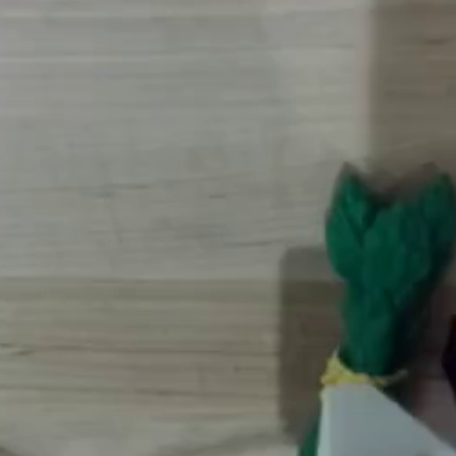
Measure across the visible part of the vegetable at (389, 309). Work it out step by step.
Actual span: about 5.0 cm
Endpoints: (387, 386), (393, 202)
Span in pixels = sqrt((393 - 387)^2 + (386 - 202)^2) = 184 px
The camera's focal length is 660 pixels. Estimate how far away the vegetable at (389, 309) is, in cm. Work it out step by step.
Distance = focal length * actual span / span in pixels = 660 * 5.0 / 184 = 17.9 cm
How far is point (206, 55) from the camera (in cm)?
16.3
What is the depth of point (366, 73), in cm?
16.4
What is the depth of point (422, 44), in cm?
16.1
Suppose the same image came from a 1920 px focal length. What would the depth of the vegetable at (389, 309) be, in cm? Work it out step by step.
Distance = focal length * actual span / span in pixels = 1920 * 5.0 / 184 = 52.2 cm
